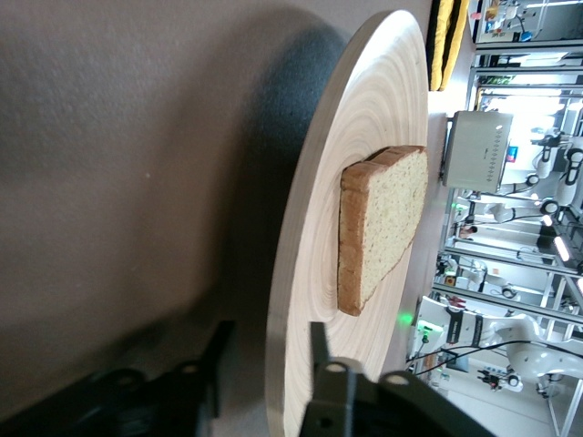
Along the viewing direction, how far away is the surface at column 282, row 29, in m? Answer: 0.173 meters
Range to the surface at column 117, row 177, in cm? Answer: 10.6 centimeters
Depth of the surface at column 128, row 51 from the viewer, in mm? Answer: 102 millimeters
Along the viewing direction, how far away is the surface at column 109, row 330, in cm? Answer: 11.3 centimeters
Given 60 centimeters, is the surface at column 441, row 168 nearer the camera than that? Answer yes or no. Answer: no
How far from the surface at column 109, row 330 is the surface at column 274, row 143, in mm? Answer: 115 millimeters
